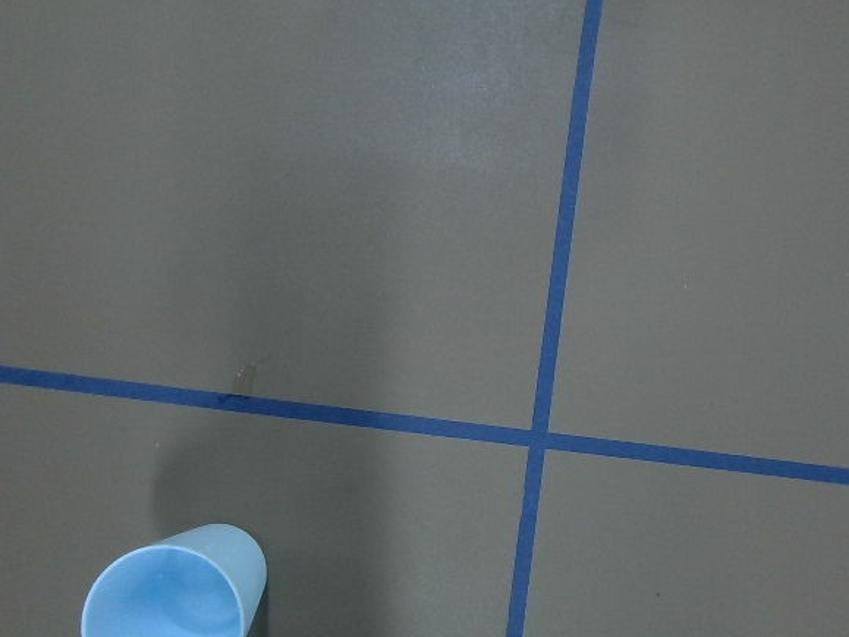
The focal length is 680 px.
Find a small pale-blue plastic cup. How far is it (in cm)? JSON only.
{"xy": [169, 612], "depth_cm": 38.7}
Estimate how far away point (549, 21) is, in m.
0.416
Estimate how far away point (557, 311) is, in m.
0.412
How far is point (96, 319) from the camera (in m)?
0.404
